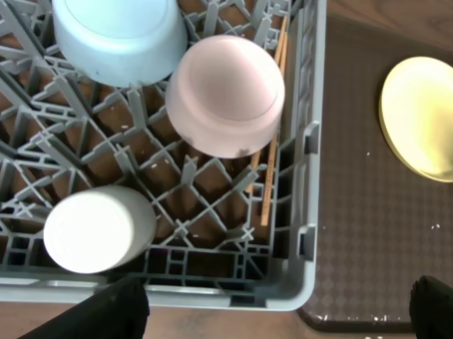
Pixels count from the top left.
the grey dish rack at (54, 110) left/right from fingers	Left 216 millimetres.
end effector approach distance the grey dish rack	241 millimetres.
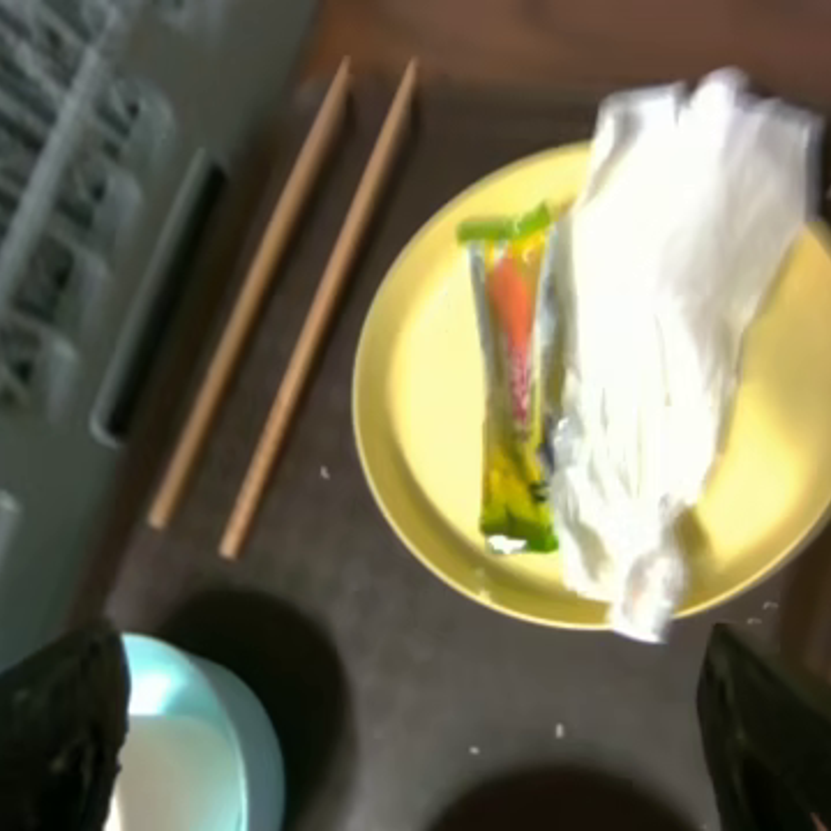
the plate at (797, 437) left/right from fingers	Right 131 millimetres.
end effector approach distance the plate	153 millimetres.
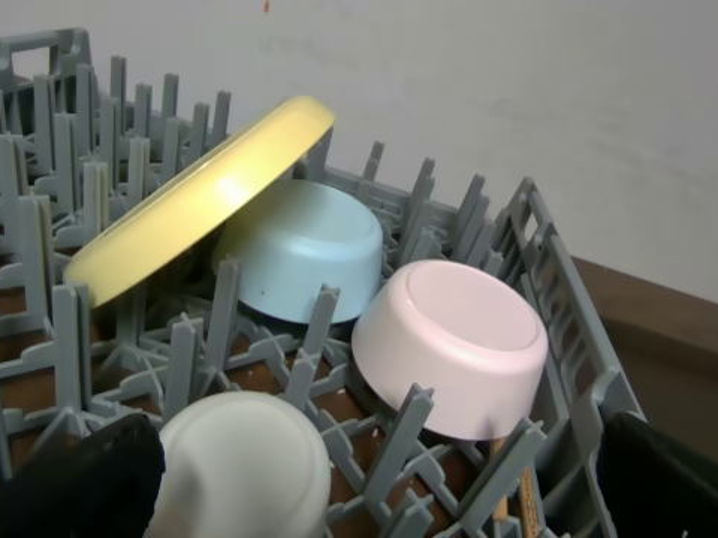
the grey dish rack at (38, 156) left/right from fingers	Left 285 millimetres.
end effector approach distance the light blue bowl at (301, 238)	193 millimetres.
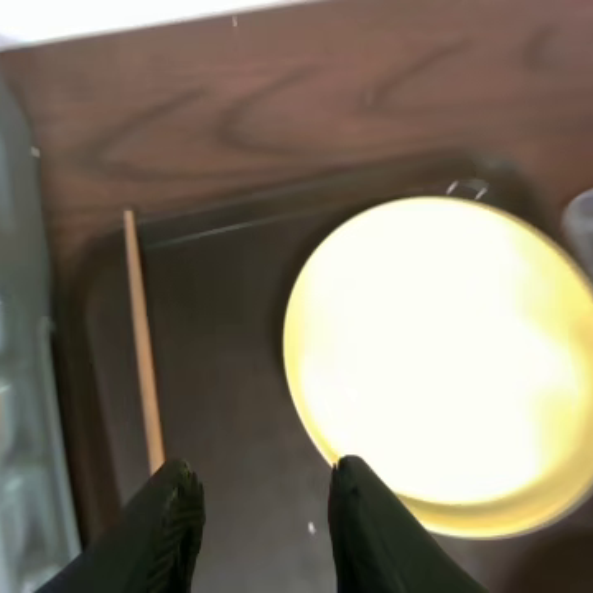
the yellow plate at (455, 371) left/right from fingers	Right 113 millimetres.
end effector approach distance the yellow plate	182 millimetres.
